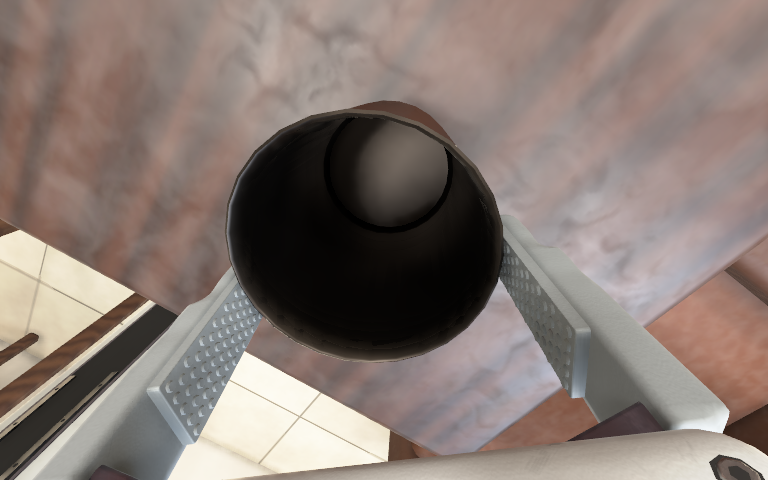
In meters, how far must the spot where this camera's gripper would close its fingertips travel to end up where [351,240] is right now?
0.08

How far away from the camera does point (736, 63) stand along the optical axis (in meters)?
0.20

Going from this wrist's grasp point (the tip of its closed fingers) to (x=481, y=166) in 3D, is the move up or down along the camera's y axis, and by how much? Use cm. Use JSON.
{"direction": "up", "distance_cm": 6.1}

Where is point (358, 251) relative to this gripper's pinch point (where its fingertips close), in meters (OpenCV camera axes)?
(-0.013, -0.001, 0.073)

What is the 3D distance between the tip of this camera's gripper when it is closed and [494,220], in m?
0.06

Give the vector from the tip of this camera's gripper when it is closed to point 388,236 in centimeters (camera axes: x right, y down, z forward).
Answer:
(0.8, -1.1, 10.3)

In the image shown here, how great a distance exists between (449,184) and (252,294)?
0.519 ft

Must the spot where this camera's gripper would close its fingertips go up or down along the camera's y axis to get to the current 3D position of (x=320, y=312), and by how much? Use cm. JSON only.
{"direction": "down", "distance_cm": 2.5}

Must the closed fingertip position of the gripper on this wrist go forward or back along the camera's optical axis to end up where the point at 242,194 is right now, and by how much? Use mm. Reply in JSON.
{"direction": "back", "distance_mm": 31}

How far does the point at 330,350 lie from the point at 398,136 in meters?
0.15

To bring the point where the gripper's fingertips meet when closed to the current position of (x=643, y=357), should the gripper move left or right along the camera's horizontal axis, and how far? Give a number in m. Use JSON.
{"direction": "right", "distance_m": 0.054}

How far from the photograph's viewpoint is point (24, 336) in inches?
55.66

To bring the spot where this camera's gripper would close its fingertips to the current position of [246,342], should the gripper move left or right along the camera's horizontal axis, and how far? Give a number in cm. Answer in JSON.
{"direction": "left", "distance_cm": 4.7}

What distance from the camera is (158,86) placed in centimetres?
23.4

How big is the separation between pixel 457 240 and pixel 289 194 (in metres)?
0.09

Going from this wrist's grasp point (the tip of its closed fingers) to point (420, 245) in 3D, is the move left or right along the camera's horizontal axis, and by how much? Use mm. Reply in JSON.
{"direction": "right", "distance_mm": 28}

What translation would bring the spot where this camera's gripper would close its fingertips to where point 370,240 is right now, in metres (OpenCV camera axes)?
(-0.006, -0.008, 0.093)

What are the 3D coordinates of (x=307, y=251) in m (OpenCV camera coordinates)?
(-0.041, 0.006, 0.180)

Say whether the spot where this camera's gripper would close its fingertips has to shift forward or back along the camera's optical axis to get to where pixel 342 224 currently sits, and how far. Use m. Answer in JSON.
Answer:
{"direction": "forward", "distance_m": 0.092}

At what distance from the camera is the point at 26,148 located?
0.856ft
